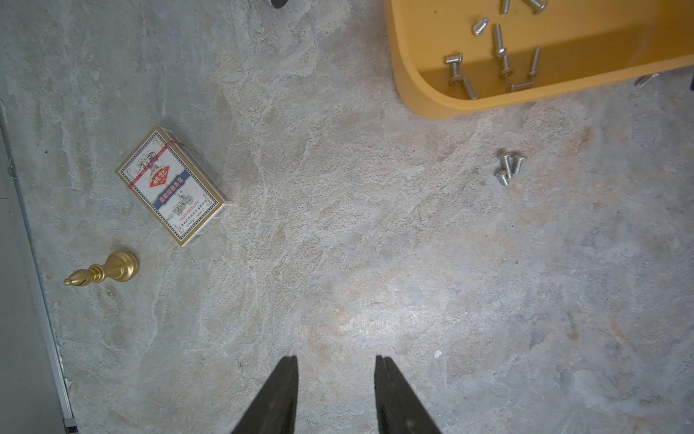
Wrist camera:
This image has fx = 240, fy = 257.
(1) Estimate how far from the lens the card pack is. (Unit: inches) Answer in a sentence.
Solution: The camera is separated from the card pack by 8.6 inches.
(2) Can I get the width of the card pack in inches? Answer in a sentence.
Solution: A grasp on the card pack requires a jaw opening of about 2.3 inches.
